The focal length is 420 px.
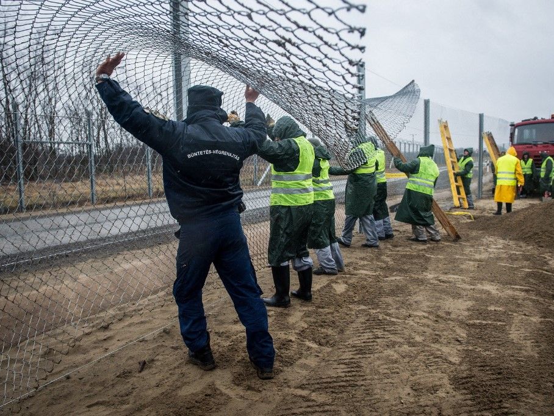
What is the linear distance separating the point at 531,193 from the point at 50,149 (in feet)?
47.8

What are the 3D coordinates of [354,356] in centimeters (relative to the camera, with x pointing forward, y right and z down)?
(291, 54, 104)

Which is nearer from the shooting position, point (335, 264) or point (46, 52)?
point (46, 52)

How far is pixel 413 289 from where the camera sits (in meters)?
4.44

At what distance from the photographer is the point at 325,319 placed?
3617 millimetres

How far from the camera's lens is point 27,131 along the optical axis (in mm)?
4423

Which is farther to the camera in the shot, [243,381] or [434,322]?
[434,322]

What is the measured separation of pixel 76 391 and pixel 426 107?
10270 mm

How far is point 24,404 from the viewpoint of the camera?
2484mm

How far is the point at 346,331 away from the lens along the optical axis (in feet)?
11.0

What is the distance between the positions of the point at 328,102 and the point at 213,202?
45.7 inches

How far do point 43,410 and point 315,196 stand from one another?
325cm

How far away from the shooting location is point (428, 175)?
22.5 feet

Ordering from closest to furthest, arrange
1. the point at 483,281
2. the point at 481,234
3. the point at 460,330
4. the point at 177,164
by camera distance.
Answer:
the point at 177,164
the point at 460,330
the point at 483,281
the point at 481,234

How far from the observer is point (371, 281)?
4.73 meters

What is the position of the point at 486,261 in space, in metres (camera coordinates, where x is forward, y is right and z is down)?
(5.75, 2.93, 0.74)

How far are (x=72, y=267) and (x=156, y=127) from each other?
3610 millimetres

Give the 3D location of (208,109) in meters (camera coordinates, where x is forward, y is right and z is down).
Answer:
(2.68, -0.44, -0.63)

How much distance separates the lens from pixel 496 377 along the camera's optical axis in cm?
260

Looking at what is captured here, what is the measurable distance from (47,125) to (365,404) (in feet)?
14.1

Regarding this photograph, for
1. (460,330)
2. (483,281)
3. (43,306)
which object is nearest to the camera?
(460,330)

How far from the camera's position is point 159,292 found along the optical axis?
4.47 meters

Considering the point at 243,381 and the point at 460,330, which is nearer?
the point at 243,381
